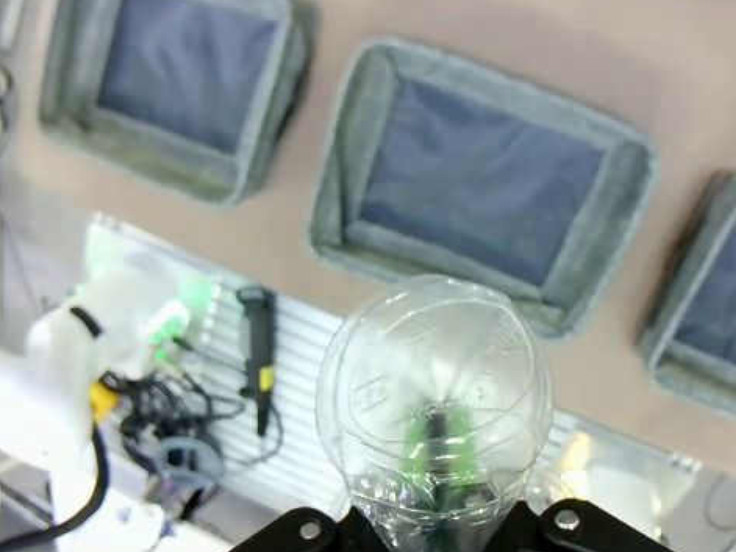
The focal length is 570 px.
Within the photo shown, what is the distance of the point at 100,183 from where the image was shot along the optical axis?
67.6cm

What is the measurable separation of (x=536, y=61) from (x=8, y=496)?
2.91 meters

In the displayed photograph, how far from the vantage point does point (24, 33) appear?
156.6cm

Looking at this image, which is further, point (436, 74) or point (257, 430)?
point (257, 430)

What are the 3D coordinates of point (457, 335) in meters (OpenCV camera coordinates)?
(0.019, 0.013, 0.120)

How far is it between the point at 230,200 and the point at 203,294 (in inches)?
13.26

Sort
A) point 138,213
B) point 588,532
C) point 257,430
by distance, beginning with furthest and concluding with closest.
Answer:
point 257,430 → point 138,213 → point 588,532

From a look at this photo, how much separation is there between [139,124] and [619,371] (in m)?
0.63

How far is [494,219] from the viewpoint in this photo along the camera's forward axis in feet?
1.88

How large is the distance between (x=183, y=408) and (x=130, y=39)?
613mm

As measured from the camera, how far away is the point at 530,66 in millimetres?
516

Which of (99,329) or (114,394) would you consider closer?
(99,329)

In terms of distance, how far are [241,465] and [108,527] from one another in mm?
317

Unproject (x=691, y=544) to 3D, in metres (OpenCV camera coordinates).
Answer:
(1.150, 0.963, 1.669)

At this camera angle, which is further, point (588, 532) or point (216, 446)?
point (216, 446)

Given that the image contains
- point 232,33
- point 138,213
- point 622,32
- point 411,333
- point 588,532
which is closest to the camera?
point 588,532

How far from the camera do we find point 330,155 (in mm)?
516

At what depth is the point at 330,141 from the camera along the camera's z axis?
1.649 ft

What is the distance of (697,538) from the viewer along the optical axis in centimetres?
165.4

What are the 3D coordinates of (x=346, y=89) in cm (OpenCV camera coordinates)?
(-2.0, -16.0, 47.9)

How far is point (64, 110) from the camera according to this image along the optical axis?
0.62m

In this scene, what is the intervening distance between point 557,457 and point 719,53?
0.62 meters

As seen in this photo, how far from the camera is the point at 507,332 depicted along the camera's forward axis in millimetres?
120
